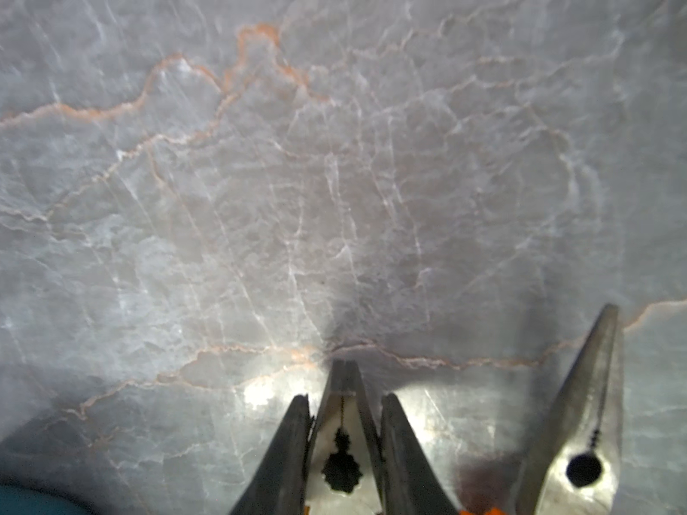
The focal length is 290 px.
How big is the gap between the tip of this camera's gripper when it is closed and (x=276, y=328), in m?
0.037

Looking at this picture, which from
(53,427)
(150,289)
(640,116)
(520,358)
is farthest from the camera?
(53,427)

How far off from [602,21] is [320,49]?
72 millimetres

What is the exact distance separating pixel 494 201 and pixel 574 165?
21mm

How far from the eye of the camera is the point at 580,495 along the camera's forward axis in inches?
3.18

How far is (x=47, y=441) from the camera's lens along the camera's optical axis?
0.501 ft

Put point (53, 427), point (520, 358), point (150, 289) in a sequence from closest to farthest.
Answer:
point (520, 358), point (150, 289), point (53, 427)

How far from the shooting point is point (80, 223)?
0.117m

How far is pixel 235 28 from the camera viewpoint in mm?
88

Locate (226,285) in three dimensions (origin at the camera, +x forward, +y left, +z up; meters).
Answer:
(0.109, 0.044, -0.010)

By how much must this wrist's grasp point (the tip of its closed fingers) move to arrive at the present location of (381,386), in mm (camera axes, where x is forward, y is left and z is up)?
(9, -14, 5)

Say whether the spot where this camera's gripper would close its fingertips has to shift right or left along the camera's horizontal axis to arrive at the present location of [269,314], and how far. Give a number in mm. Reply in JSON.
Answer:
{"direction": "left", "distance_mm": 27}

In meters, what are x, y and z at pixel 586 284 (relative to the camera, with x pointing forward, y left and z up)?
(0.085, -0.071, -0.007)

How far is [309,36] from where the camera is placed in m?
0.084

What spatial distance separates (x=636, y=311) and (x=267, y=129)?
0.122 metres

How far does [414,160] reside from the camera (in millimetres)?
86

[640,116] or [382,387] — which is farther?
[382,387]

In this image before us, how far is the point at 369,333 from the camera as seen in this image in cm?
10.2

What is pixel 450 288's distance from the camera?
0.093m

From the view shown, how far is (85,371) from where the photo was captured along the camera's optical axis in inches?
5.33

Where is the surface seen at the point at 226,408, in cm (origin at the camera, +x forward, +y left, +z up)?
(12.3, 5.0, -5.9)

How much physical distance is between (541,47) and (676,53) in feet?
0.099

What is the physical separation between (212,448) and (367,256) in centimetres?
10.9

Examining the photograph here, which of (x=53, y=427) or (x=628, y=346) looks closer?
(x=628, y=346)

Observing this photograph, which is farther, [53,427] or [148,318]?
[53,427]

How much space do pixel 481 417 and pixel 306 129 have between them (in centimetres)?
10.7

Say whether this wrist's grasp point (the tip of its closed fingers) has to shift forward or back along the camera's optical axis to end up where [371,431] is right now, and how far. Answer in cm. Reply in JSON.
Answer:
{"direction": "back", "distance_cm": 1.7}
